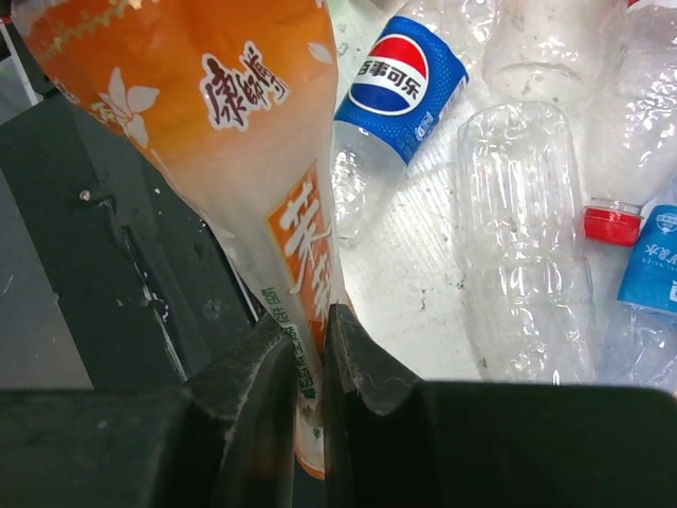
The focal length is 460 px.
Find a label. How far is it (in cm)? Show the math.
Location: (410, 78)
Edge pixels: (363, 62), (442, 111)
Size in the image = √((442 - 363)² + (111 - 62)²) = 93 px
Actual size ≈ 5.8 cm
Depth = focal length × actual size / size in the image = 460 × 5.8 / 93 = 28.7 cm
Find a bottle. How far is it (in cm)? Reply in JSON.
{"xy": [647, 113], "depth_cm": 26.0}
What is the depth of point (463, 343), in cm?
31.4
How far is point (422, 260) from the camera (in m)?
0.32
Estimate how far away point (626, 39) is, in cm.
26.6
